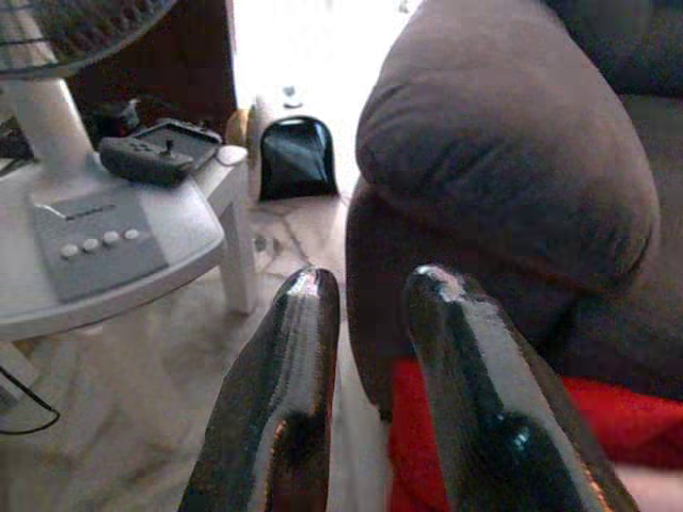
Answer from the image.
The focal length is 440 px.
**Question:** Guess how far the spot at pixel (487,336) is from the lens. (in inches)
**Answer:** 2.7 inches.

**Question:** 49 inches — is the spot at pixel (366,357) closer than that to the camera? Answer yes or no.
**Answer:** Yes.

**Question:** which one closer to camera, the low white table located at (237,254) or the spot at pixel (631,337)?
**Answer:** The spot at pixel (631,337).

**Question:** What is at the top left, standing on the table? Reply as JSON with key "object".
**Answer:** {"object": "electric fan"}

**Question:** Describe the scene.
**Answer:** Two dark, shiny gripper fingers point into a room with a pale marble-look floor. On the left, a white table holds a fan and a dark device, and on the right is a padded brown-grey seat with red fabric below it. A rounded object with a glossy black front sits on the floor in the bright background.

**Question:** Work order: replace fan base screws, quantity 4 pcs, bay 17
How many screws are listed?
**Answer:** The work order lists 4 pcs.

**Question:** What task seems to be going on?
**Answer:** The empty gripper is open and facing the gap between the furniture, but no specific task is clear.

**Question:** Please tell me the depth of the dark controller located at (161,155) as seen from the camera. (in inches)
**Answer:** 19.7 inches.

